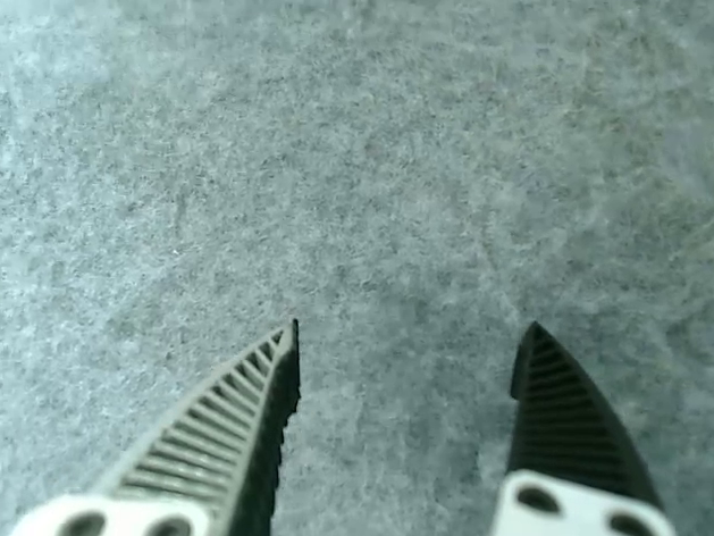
Which of the surface at <108, 124> or the surface at <489, 276> is the shorter distance from the camera?
the surface at <489, 276>
In this picture, how far from the camera is the surface at <22, 287>? (in centimeters)
19.7 cm
Length of the straight line joining the surface at <489, 276> and the surface at <641, 219>? (in centimeters)
5.1 cm
